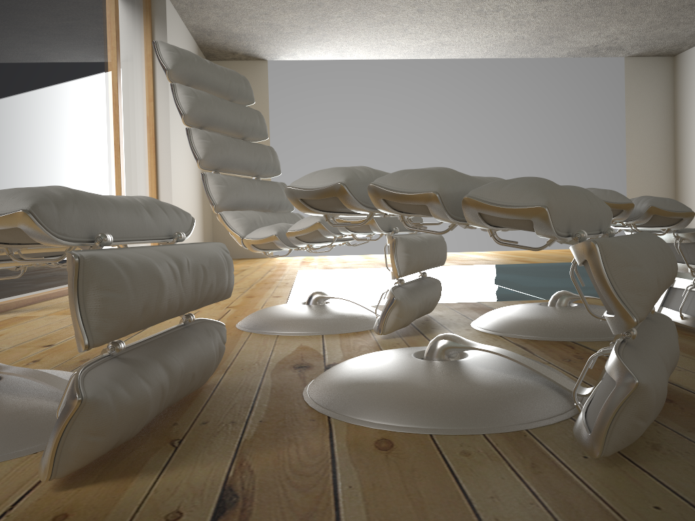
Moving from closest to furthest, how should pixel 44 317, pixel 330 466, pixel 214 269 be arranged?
pixel 330 466 → pixel 214 269 → pixel 44 317

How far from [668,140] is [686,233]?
701 cm

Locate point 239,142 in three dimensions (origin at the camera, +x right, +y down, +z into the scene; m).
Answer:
(-0.39, -0.36, 2.17)

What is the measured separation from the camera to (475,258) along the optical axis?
600 cm

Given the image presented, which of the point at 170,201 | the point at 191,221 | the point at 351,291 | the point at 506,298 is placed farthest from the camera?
the point at 170,201

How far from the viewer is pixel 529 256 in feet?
20.1

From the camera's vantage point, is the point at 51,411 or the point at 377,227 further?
the point at 377,227

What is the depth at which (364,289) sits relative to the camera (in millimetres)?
3216

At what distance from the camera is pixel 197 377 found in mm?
1091

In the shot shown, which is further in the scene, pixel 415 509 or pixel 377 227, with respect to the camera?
pixel 377 227

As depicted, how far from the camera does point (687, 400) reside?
1073 mm

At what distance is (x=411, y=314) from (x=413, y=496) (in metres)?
1.10

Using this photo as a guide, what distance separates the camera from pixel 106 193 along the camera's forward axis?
4074 millimetres

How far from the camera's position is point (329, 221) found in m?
1.12

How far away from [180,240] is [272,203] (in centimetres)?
111

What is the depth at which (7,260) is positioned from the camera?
1072 mm

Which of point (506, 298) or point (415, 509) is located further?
point (506, 298)

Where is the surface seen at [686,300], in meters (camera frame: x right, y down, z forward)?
(0.99, 0.17, 1.75)

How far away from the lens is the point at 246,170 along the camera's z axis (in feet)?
7.32

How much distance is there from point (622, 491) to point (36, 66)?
3268mm

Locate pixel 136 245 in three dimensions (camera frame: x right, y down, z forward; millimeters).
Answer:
(-1663, 22, 4748)

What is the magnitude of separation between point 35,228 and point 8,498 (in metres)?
0.33

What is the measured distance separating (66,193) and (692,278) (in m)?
3.42
